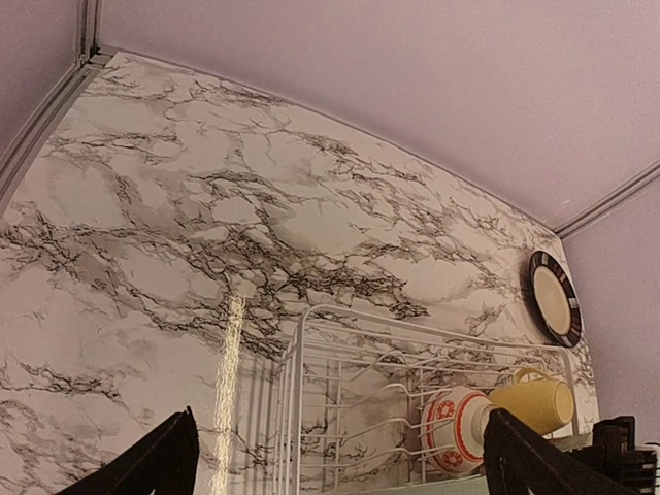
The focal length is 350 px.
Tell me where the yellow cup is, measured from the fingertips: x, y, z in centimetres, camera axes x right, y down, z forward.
[23.8, 12.2, 24.9]
